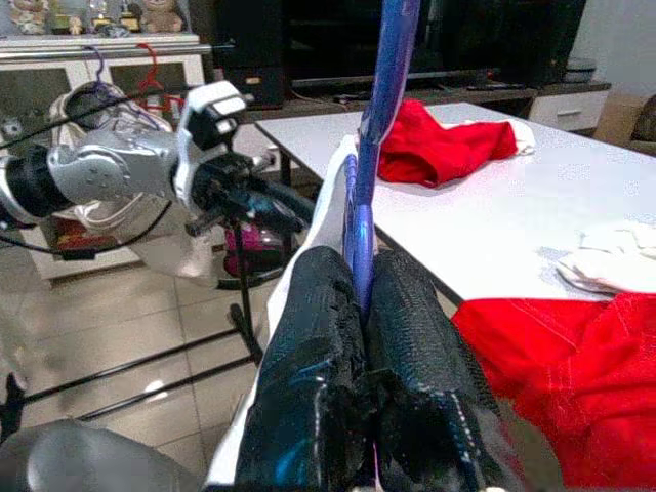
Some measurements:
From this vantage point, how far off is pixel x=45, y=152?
37.4 cm

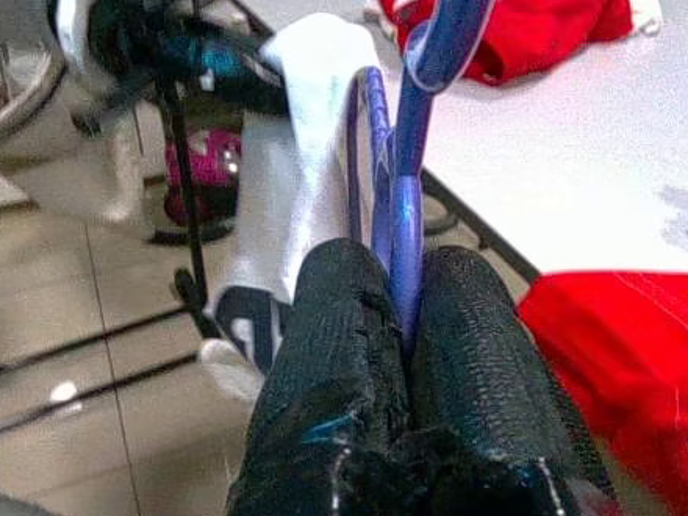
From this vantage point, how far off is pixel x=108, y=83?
30.9 cm

